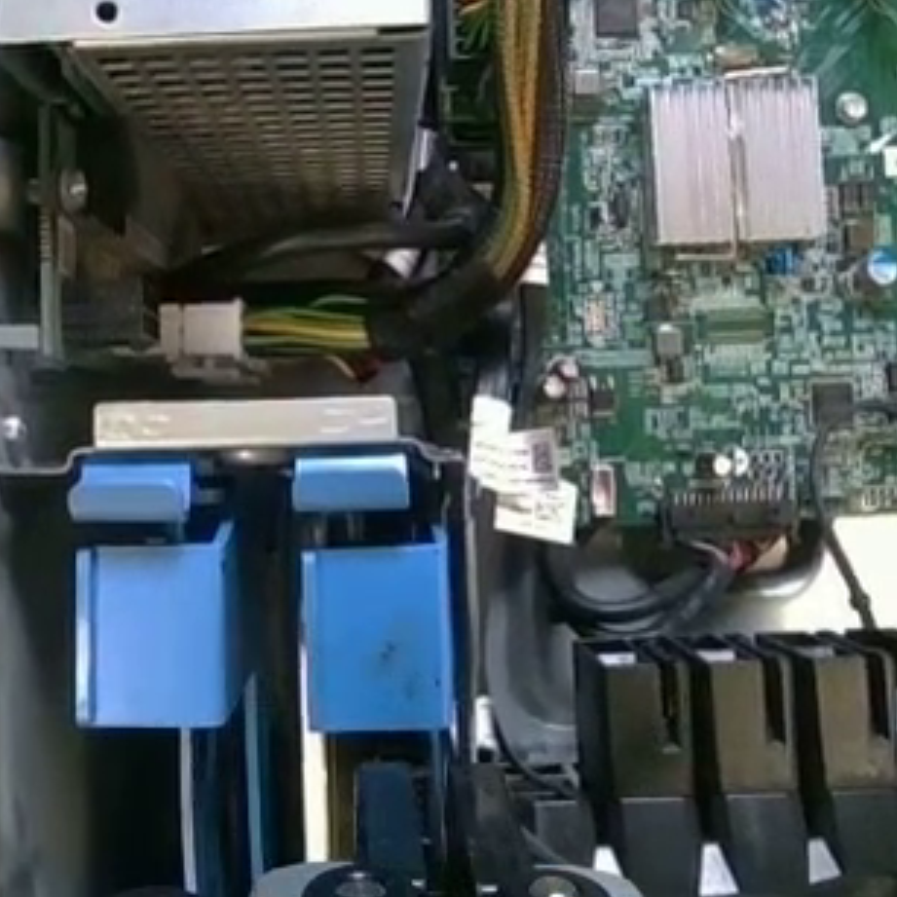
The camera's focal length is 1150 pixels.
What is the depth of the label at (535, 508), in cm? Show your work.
True size ~ 1.8 cm
Edges: (499, 504), (577, 514)
Size in pixels = sqrt((577 - 499)**2 + (514 - 504)**2) = 79 px
Depth = focal length * true size / size in pixels = 1150 * 1.8 / 79 = 26.2 cm
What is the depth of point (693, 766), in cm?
22.8
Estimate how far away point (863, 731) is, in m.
0.227
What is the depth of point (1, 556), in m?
0.162
